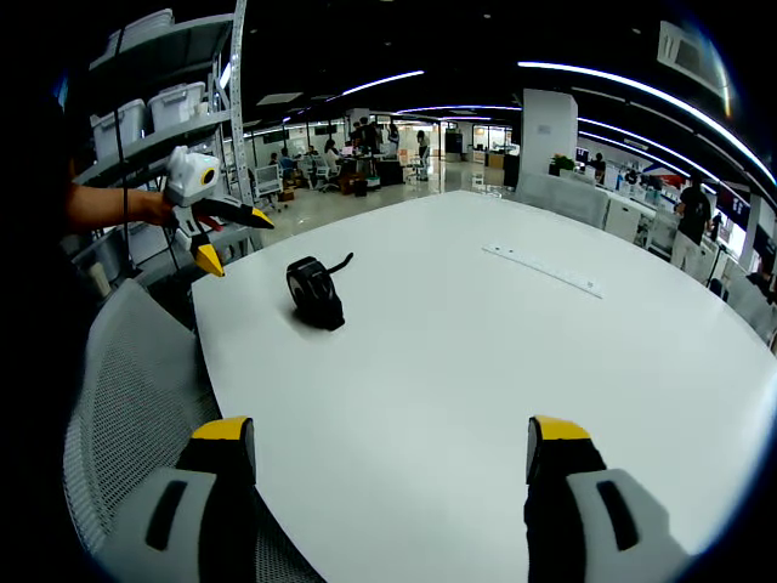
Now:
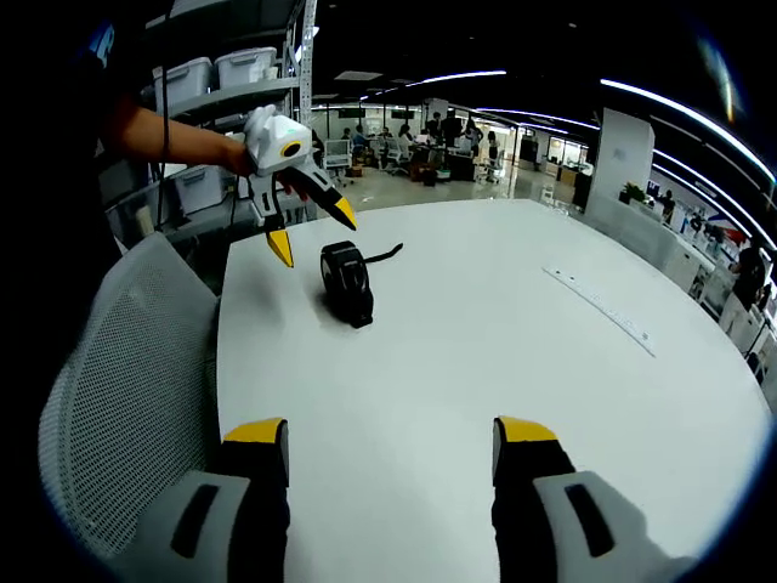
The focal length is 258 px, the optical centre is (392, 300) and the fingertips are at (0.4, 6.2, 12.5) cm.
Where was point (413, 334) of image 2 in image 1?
[382, 326]
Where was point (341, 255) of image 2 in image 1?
[307, 269]
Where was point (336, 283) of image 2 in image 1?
[307, 295]
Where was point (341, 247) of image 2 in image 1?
[305, 262]
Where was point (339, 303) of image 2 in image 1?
[312, 312]
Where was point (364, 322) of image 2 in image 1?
[338, 324]
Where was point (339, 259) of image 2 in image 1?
[306, 272]
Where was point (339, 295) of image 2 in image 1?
[310, 306]
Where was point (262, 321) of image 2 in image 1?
[245, 343]
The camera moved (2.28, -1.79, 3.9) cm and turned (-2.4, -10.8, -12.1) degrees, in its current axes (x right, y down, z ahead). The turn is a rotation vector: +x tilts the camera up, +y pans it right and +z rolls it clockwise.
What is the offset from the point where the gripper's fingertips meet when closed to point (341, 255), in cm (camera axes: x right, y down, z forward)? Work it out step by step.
Same point in image 1: (307, 269)
Lens distortion: too large to triangulate
Estimated depth ≈ 29.5 cm
Right of the camera ≈ -6.0 cm
Down from the camera ≈ -5.2 cm
From the fingertips = (right, down, depth) - fingertips = (-6.0, -5.2, 29.5) - (0.4, 6.2, 12.5) = (-6.4, -11.4, 17.0) cm
Between the fingers? no
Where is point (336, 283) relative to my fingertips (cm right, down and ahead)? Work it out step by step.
Same point in image 1: (307, 295)
Lens distortion: too large to triangulate
Estimated depth ≈ 29.9 cm
Right of the camera = (x - centre x) * depth / focal length = (336 - 392) * 29.9 / 258 = -6.5 cm
Down from the camera = (y - centre y) * depth / focal length = (283 - 300) * 29.9 / 258 = -2.0 cm
From the fingertips = (right, down, depth) - fingertips = (-6.5, -2.0, 29.9) - (0.4, 6.2, 12.5) = (-6.9, -8.2, 17.4) cm
Between the fingers? no
